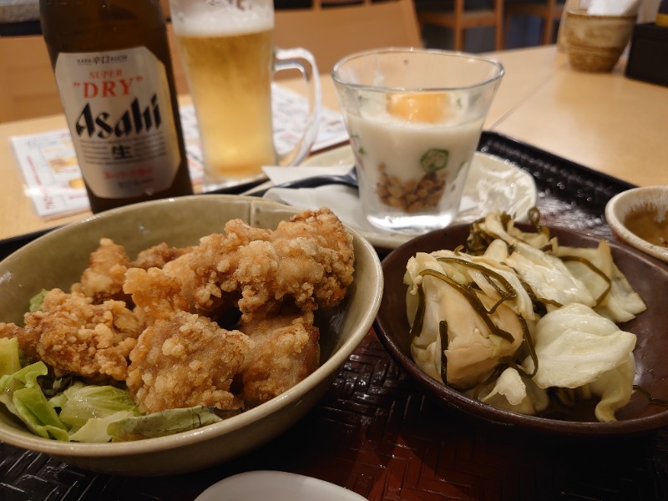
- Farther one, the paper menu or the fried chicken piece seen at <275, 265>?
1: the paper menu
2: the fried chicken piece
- 1
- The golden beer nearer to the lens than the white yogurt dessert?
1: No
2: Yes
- 1
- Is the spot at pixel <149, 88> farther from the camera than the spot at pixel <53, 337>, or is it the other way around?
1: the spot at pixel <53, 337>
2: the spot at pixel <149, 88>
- 2
